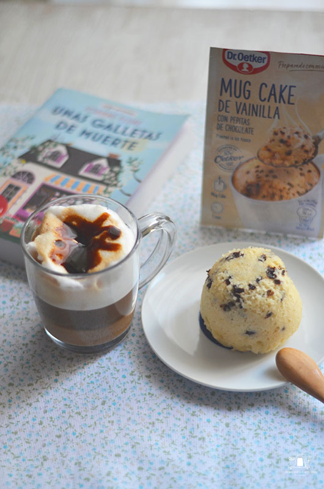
est. length of the whipped cream topping at (81, 239): 0.08 meters
the whipped cream topping at (81, 239) depth estimate: 0.59 meters
the dark coffee layer at (88, 321) maximum length: 0.07 meters
